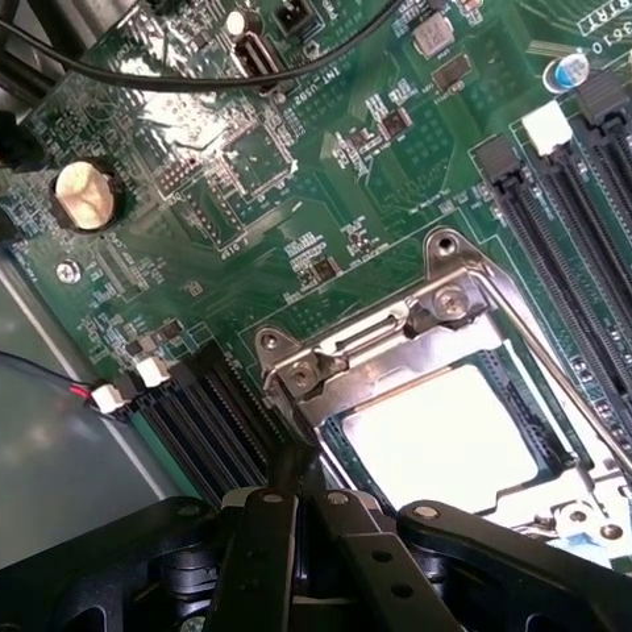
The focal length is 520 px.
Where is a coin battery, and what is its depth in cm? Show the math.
Location: (84, 194)
Endpoints: (67, 165), (106, 223)
Size in pixels = √((106 − 67)² + (223 − 165)²) = 70 px
Actual size ≈ 2.0 cm
Distance = focal length × actual size / size in pixels = 520 × 2.0 / 70 = 14.9 cm
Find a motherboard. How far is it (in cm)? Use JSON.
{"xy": [267, 171], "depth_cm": 14.1}
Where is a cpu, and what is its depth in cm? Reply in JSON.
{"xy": [439, 435], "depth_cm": 14.4}
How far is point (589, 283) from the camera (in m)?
0.125
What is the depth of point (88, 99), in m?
0.149
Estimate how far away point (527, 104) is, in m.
0.118
